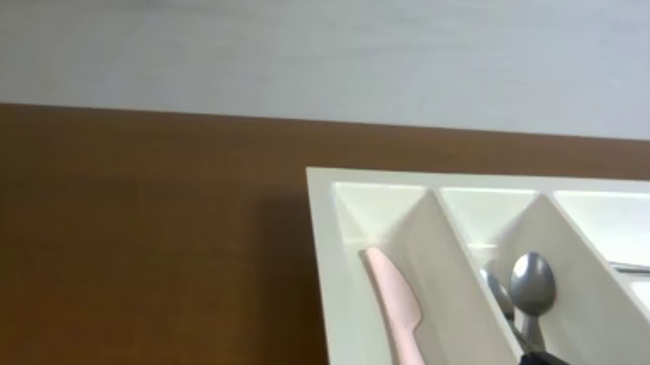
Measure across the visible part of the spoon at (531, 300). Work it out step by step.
True size ≈ 2.7 cm
Edge pixels: (511, 300), (554, 300)
Apparent size = 554 - 511 = 43 px
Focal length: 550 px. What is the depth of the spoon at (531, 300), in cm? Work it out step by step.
Distance = focal length · true size / apparent size = 550 · 2.7 / 43 = 34.5 cm
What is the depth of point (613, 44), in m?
0.57
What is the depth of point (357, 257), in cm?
40.7
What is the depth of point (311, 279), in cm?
38.7
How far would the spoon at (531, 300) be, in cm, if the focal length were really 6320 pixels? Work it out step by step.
Distance = focal length · true size / apparent size = 6320 · 2.7 / 43 = 396.8 cm
